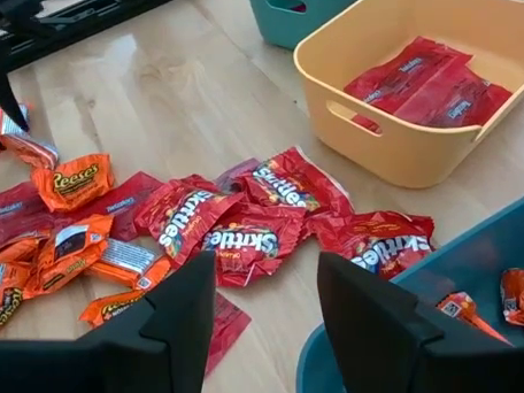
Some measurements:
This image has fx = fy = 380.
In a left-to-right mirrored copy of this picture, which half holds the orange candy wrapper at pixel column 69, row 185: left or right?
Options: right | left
right
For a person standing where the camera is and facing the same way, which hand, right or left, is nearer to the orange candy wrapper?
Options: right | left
left
